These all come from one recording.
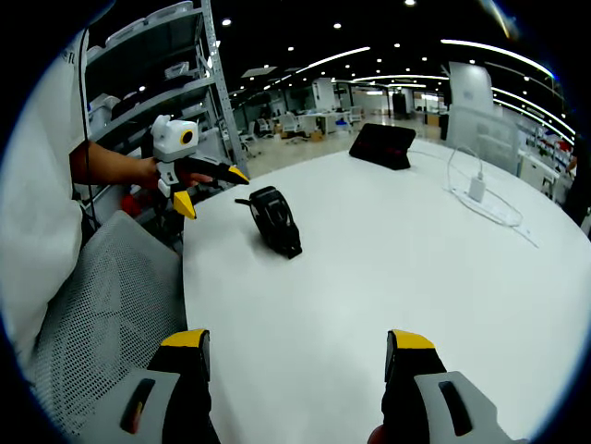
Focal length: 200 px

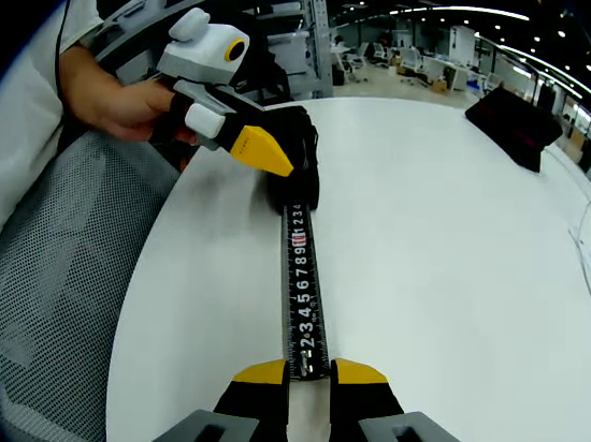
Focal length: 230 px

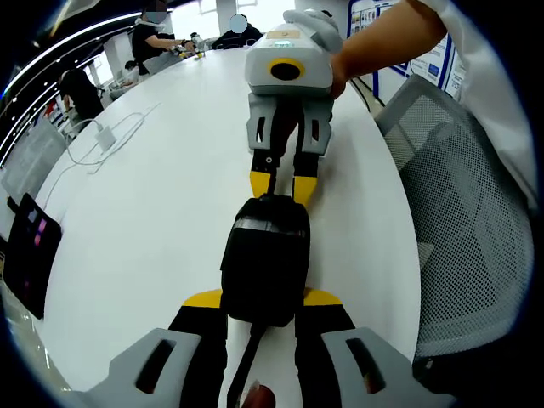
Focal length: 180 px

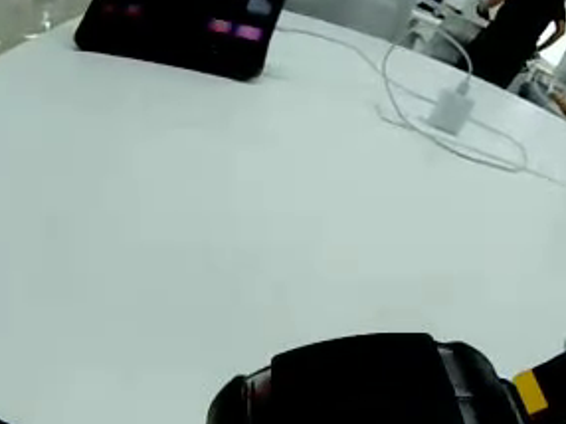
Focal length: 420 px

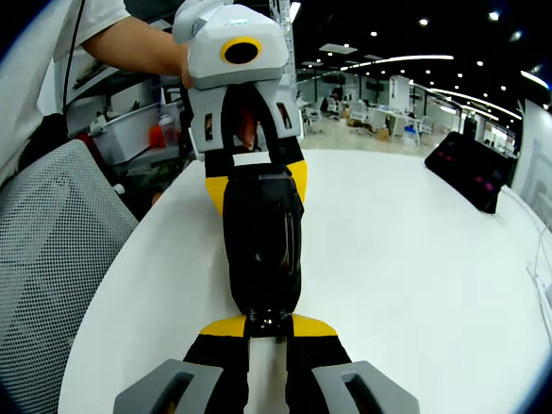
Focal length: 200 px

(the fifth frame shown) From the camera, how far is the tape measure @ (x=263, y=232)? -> The depth is 10.9 centimeters.
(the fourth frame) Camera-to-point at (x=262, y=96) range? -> It's about 43.5 centimeters away.
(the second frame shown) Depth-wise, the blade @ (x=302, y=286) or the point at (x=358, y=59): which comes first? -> The blade @ (x=302, y=286) is closer.
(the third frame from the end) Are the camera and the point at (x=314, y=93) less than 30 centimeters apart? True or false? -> true
